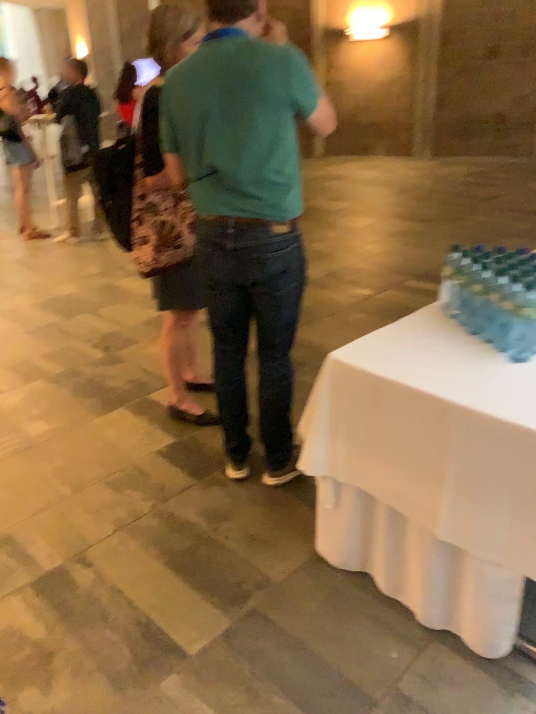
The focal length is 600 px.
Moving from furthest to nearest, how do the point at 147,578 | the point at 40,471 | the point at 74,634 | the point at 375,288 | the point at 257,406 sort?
the point at 375,288 → the point at 40,471 → the point at 257,406 → the point at 147,578 → the point at 74,634

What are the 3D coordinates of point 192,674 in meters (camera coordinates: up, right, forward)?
(-0.84, -0.20, 1.61)

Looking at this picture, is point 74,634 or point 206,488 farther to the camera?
point 206,488

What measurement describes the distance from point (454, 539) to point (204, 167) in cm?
139

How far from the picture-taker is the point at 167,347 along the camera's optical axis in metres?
3.46

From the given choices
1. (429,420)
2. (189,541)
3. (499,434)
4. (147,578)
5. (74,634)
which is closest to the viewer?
(499,434)

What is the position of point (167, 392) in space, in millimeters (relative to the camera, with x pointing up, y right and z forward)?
(-180, -510, 3033)

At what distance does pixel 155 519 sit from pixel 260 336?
2.50 ft

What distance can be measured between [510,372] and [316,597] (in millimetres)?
888

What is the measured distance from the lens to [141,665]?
1.64 m

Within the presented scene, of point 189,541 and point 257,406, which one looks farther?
point 257,406

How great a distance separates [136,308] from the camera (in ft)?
13.7

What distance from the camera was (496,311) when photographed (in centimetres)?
175

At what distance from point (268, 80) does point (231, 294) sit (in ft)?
2.61

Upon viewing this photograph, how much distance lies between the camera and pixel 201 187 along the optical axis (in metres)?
2.05

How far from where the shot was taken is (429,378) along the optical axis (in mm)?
1525

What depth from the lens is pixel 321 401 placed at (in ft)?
5.92

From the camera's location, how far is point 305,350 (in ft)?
7.17

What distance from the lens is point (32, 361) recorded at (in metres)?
3.43

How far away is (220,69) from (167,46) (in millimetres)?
725

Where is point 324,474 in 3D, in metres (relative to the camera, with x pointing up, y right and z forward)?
(-0.36, 0.17, 1.85)

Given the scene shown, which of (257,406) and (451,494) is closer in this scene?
(451,494)

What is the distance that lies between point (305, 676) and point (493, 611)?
0.52m
